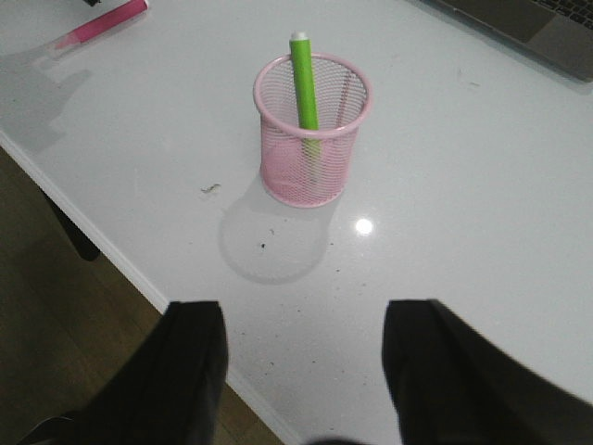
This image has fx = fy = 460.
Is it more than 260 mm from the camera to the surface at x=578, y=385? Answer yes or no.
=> Yes.
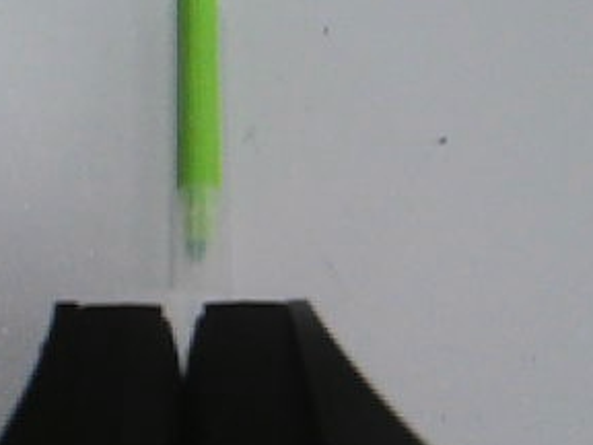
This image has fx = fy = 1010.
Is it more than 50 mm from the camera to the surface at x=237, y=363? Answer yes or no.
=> Yes.
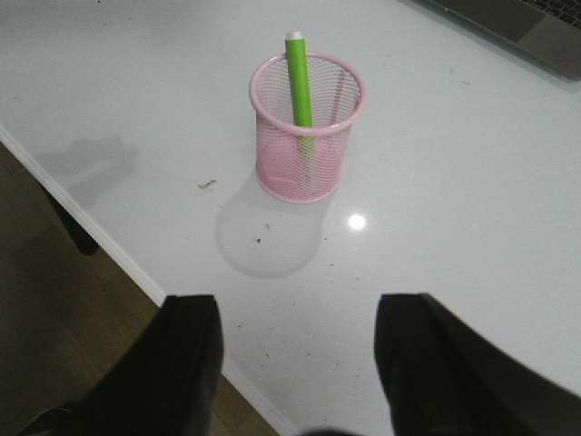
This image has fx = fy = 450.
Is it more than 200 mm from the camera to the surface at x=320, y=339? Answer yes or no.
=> Yes.
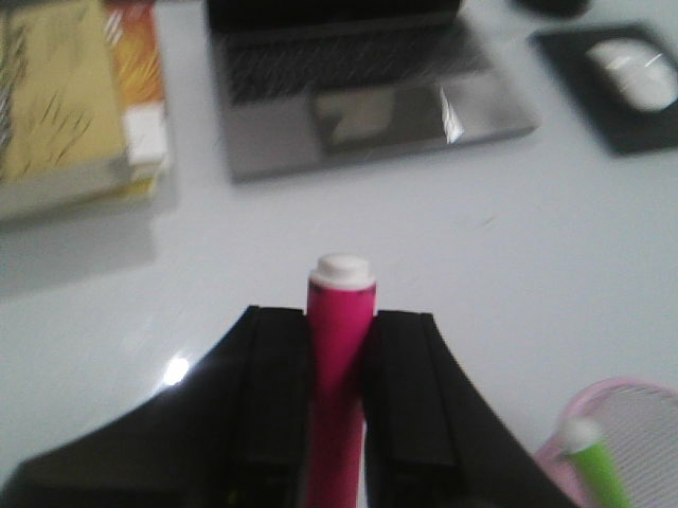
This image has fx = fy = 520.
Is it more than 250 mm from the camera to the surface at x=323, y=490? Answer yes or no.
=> No.
